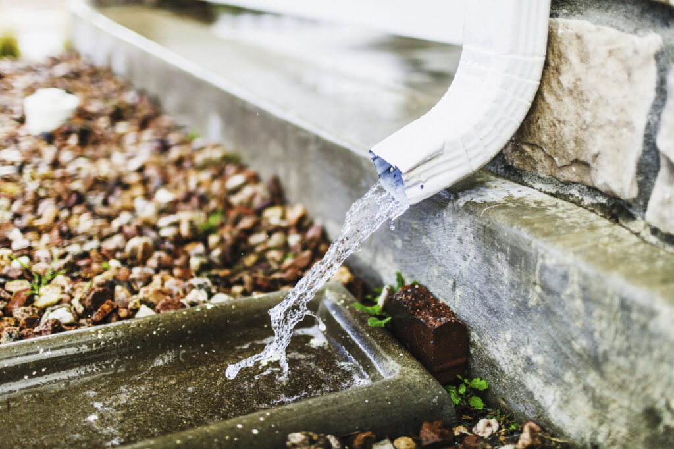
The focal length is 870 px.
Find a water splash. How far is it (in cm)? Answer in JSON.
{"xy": [324, 272], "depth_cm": 113.6}
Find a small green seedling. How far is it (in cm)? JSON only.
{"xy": [375, 309], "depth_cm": 112.4}
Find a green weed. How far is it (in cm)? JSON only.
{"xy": [468, 392], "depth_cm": 102.9}
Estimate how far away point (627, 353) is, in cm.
83.4
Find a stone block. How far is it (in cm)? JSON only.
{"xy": [590, 108], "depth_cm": 93.9}
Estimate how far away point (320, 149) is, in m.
1.324
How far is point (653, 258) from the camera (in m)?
0.859
